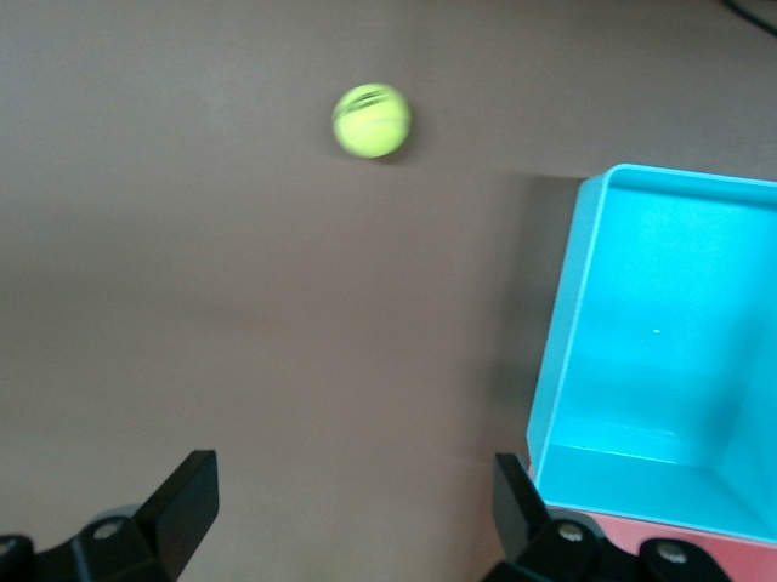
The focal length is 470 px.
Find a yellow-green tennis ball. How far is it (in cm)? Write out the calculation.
Pixel: (370, 118)
Edge pixels: (333, 120), (409, 120)
Size in the image = 409 - 333 = 76 px
Actual size ≈ 7.4 cm
Depth = focal length × actual size / size in the image = 470 × 7.4 / 76 = 45.8 cm
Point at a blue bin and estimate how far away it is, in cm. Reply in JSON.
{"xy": [653, 418], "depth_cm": 52.3}
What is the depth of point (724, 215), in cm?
47.2
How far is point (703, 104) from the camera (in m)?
0.452
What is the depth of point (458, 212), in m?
0.496
